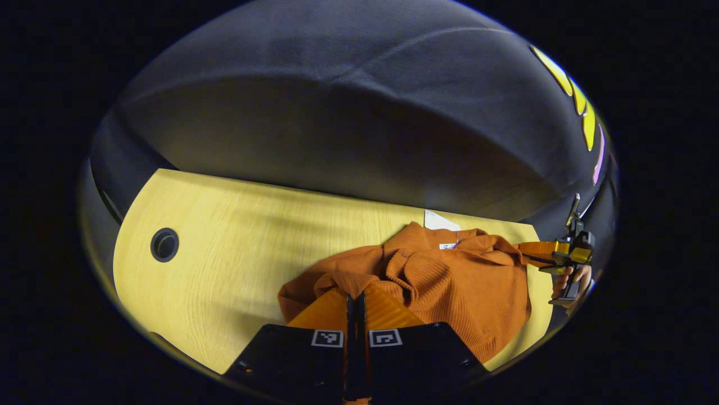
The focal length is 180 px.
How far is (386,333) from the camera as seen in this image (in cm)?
6.0

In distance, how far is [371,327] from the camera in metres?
0.07

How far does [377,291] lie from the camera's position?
0.372 feet

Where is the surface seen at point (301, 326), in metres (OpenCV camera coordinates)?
(-0.030, 0.070, 0.070)

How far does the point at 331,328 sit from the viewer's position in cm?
7.1

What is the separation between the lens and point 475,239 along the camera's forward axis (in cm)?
25.0

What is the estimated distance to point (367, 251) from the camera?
7.82 inches

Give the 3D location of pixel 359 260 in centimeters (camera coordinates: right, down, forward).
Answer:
(0.1, 6.6, 18.7)

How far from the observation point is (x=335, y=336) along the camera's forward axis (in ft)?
0.19

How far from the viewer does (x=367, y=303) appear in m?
0.10

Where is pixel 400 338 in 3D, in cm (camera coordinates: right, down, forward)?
(1.8, 6.4, 5.6)

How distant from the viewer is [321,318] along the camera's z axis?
0.263ft
